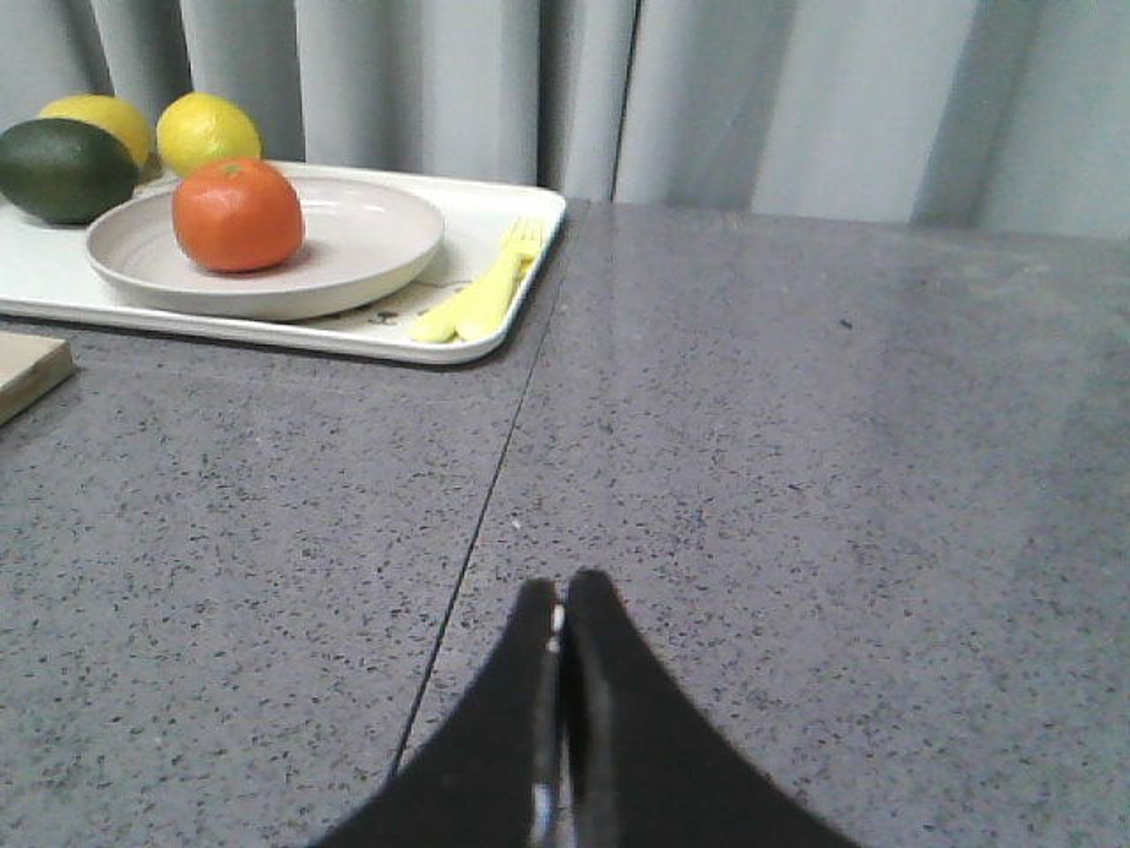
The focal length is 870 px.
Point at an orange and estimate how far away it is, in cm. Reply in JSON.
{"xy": [237, 211], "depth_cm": 47.8}
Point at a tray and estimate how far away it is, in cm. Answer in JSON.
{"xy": [48, 281], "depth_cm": 49.8}
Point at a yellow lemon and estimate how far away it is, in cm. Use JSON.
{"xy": [202, 128], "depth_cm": 59.8}
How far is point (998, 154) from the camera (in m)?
0.66
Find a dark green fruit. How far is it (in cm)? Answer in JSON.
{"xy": [67, 172], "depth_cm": 53.9}
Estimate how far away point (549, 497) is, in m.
0.34
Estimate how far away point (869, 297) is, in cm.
53.3
